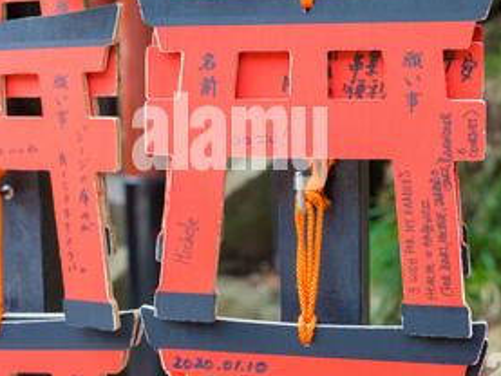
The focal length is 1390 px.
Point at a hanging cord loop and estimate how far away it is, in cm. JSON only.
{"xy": [310, 243], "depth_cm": 58.9}
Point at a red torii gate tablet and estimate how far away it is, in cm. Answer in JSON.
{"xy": [310, 49], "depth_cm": 57.1}
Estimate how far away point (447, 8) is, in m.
0.56
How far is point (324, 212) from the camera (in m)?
0.60
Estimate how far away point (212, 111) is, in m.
0.58
